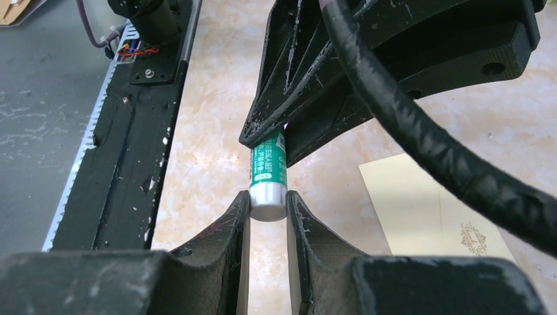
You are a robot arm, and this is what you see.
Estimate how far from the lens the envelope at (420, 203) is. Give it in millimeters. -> Looks like 307 mm.
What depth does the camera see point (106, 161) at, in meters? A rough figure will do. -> Looks like 0.37 m.
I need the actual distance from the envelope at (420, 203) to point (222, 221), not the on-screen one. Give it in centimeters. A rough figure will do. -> Roughly 27 cm.
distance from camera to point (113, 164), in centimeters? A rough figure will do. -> 37 cm or so.
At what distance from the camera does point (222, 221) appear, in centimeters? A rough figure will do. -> Close to 10 cm.
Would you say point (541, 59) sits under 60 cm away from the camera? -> yep
